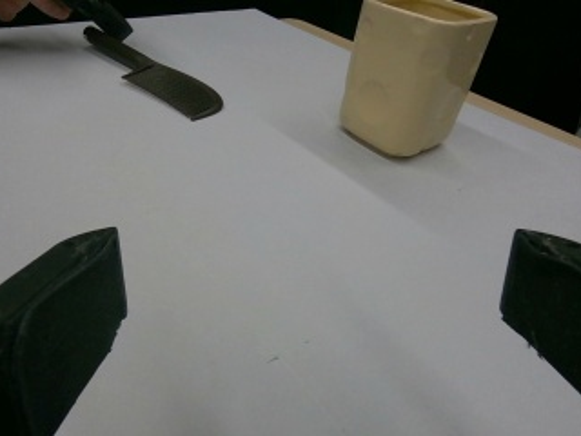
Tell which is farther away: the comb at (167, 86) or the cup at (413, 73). comb
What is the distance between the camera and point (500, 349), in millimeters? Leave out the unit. 201
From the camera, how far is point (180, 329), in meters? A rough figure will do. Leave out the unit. 0.19
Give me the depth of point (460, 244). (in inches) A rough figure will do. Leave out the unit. 10
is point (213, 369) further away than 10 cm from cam yes
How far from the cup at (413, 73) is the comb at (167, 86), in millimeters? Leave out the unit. 227
